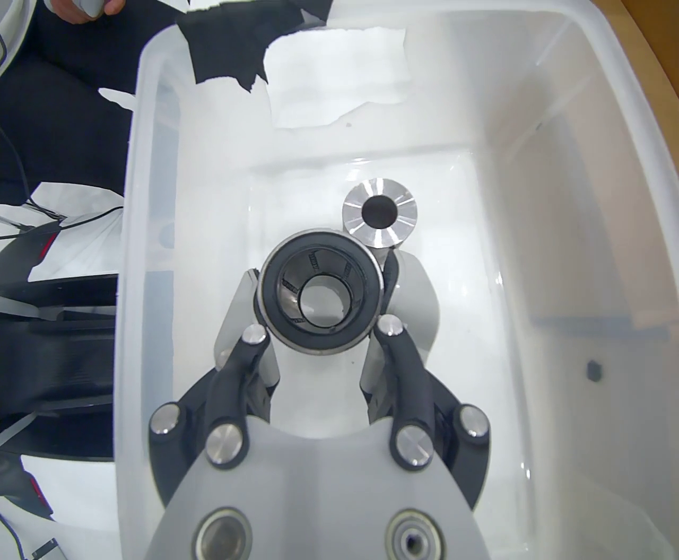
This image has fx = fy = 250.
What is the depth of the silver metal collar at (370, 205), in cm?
12.8
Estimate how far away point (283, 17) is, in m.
0.10
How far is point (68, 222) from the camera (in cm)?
44.6
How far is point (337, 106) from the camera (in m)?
0.14
